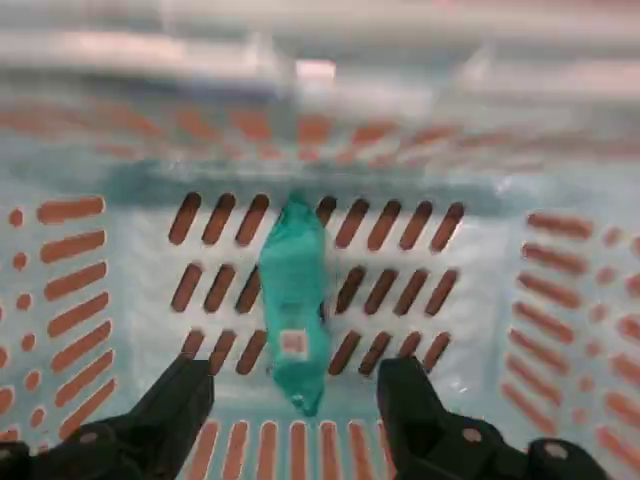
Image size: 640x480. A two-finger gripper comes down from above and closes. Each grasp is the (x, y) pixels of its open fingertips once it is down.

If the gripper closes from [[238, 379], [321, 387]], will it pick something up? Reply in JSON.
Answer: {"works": false, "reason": "off_balance"}

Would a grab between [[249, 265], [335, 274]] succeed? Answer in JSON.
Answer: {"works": true}

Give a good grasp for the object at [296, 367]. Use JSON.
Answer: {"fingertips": [[250, 300], [341, 295]]}

